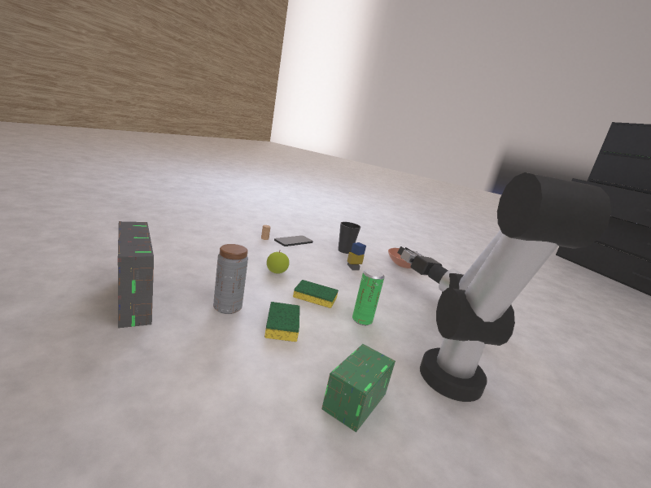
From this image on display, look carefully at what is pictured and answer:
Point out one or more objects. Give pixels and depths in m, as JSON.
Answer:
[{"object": "jar", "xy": [230, 278], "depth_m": 0.766}, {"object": "phone", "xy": [293, 241], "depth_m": 1.338}, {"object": "sponge", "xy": [316, 294], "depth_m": 0.921}, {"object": "cup", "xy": [347, 236], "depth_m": 1.310}]

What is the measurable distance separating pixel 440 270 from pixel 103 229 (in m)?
1.059

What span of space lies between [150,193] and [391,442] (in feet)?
4.929

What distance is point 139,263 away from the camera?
0.658m

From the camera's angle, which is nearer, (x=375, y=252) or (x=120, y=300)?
(x=120, y=300)

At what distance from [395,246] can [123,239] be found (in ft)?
3.626

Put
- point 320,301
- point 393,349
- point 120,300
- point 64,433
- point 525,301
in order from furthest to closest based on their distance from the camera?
point 525,301, point 320,301, point 393,349, point 120,300, point 64,433

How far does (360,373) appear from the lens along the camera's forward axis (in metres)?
0.573

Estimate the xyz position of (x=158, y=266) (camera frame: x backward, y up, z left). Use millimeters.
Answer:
(-958, -61, 458)

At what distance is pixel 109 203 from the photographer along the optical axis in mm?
1376

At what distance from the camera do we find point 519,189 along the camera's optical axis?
0.516 m

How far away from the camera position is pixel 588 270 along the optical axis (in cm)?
178.7

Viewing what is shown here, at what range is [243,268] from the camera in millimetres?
776

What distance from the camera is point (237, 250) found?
0.768m

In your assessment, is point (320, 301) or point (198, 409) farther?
point (320, 301)

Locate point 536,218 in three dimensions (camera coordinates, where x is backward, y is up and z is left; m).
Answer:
(-0.473, 0.035, -0.286)

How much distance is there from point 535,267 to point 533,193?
13.0 centimetres

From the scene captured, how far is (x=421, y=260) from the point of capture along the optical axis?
3.380 feet
